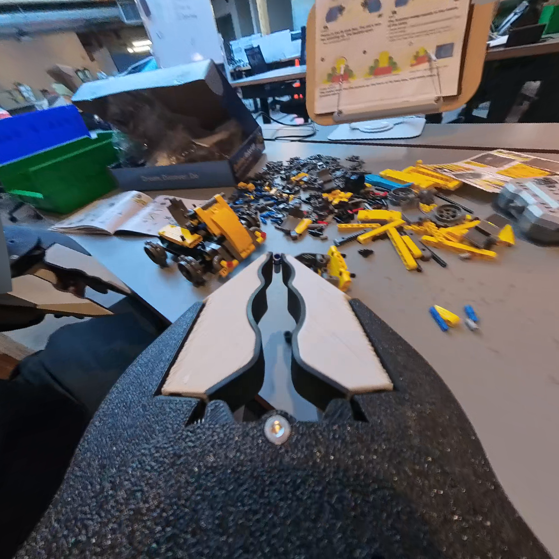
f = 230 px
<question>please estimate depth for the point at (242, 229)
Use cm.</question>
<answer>28.5 centimeters.</answer>
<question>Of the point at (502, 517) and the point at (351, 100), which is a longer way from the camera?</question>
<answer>The point at (351, 100).</answer>
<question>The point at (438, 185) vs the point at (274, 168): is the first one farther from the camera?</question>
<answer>No.</answer>
